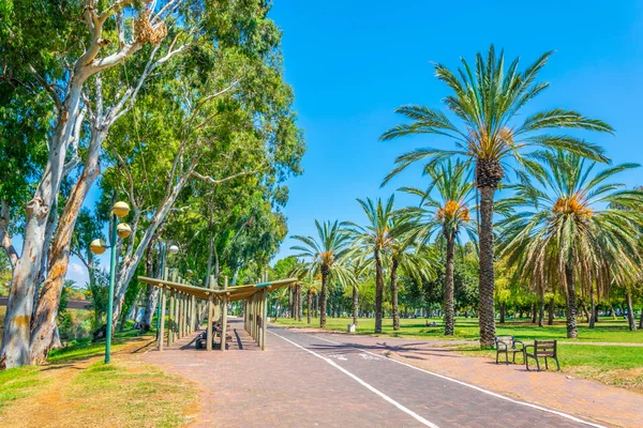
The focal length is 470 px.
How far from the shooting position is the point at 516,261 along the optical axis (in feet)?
92.2

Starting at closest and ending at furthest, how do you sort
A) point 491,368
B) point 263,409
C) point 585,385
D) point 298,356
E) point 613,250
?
point 263,409 < point 585,385 < point 491,368 < point 298,356 < point 613,250

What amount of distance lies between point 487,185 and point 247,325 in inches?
876

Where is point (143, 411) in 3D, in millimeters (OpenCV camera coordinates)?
(-2738, 3034, 7273)

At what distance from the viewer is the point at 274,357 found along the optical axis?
51.4 ft

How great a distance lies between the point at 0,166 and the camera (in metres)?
16.2

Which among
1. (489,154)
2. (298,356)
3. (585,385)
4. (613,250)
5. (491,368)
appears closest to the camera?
(585,385)

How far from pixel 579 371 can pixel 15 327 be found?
630 inches

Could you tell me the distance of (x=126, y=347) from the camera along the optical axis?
1912cm

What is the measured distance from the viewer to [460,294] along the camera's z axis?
4866 cm

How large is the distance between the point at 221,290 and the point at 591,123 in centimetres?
1539

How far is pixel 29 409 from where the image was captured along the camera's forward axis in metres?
7.82

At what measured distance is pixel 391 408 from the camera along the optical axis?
786cm

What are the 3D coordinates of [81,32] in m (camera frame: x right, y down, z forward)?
(-7.92, -6.01, 15.67)

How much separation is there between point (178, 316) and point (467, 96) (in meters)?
16.9

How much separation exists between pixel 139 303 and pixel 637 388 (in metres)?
55.2

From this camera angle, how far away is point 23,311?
14133 millimetres

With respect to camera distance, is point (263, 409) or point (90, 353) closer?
point (263, 409)

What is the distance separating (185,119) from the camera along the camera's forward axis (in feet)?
76.3

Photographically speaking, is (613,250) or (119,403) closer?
(119,403)

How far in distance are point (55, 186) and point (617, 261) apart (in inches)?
964

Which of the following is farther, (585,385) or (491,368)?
(491,368)

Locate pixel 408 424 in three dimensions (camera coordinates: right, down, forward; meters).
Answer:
(1.25, 3.02, 6.80)
